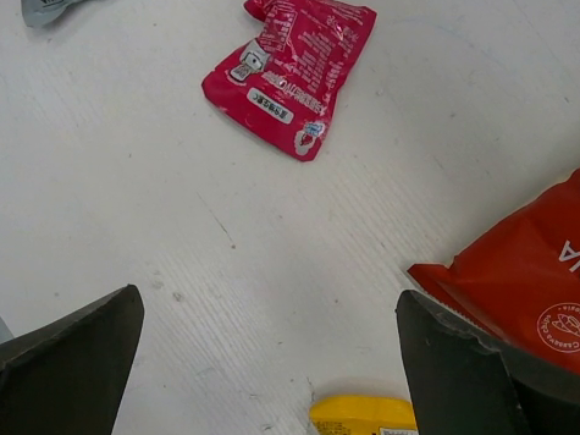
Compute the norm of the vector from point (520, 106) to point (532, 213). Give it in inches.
approximately 3.2 in
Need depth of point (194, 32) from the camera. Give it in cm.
approximately 31.5 cm
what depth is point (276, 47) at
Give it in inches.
approximately 11.4 in
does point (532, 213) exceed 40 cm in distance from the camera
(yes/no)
no
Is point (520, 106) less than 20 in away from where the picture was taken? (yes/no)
yes
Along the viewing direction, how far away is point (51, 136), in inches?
approximately 12.5 in
